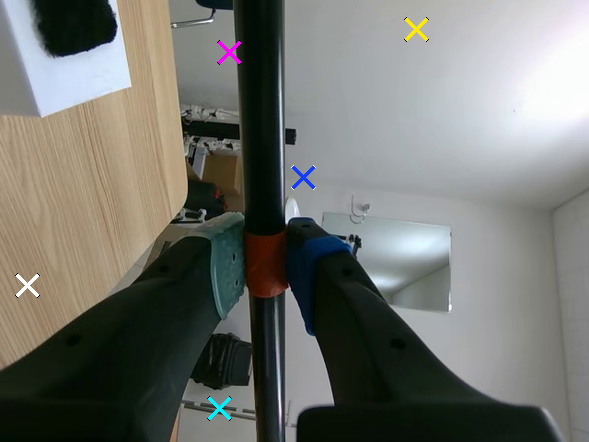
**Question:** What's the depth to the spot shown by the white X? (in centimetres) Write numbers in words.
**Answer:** Thirty-three centimetres

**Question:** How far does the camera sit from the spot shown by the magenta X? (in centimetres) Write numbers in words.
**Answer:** One hundred fifty-seven centimetres

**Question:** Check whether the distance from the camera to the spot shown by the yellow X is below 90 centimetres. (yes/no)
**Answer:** No

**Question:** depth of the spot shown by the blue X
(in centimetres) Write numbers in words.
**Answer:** Two hundred sixty-four centimetres

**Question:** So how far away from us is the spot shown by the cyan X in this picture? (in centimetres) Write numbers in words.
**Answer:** Two hundred centimetres

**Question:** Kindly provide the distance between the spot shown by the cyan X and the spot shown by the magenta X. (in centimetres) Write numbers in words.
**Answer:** One hundred eighty-five centimetres

